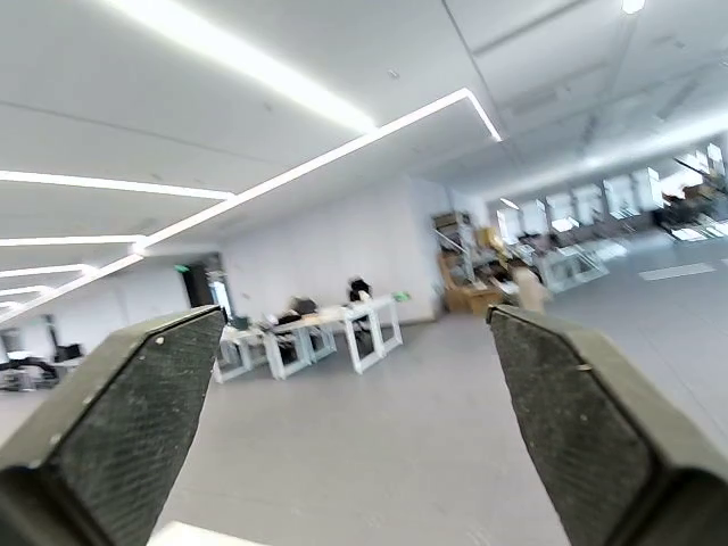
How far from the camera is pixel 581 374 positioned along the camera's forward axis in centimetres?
6.1

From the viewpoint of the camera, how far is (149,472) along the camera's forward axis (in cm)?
6.5

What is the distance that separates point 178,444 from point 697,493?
0.290ft

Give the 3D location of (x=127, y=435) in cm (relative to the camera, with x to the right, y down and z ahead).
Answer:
(-4.1, 2.5, 6.1)

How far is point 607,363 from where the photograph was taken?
61 mm

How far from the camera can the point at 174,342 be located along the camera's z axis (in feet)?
0.25

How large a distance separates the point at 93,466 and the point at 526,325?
86 millimetres

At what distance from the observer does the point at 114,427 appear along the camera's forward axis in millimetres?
58

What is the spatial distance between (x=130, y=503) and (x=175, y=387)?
0.072 feet

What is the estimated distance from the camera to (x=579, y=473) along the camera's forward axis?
6.1 cm

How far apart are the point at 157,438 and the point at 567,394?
79 millimetres

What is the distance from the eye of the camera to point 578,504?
0.06 metres

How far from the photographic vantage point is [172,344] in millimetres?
74

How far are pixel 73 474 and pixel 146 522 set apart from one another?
0.067 ft

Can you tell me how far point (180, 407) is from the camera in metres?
0.08

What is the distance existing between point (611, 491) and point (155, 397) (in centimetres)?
8.1

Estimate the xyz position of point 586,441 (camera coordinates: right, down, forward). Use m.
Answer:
(0.039, 0.025, 0.060)

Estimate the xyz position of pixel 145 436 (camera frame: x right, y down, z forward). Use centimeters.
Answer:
(-4.0, 2.6, 6.5)
